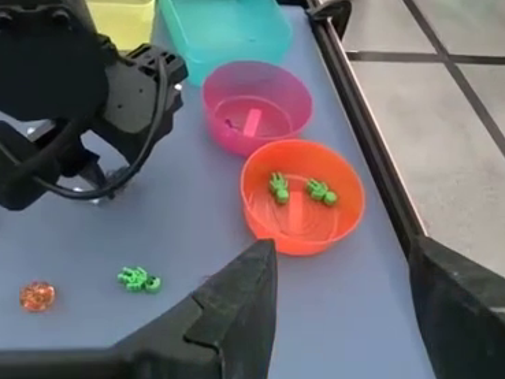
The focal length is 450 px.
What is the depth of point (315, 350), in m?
0.373
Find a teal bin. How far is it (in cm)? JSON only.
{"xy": [226, 22], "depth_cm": 60.0}
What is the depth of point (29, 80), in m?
0.227
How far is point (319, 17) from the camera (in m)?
0.635
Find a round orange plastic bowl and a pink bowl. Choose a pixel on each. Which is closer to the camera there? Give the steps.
Round orange plastic bowl: at (305, 225), depth ≈ 44.1 cm
Pink bowl: at (256, 96), depth ≈ 52.6 cm
Depths: 44.1 < 52.6
Closer to the camera: round orange plastic bowl
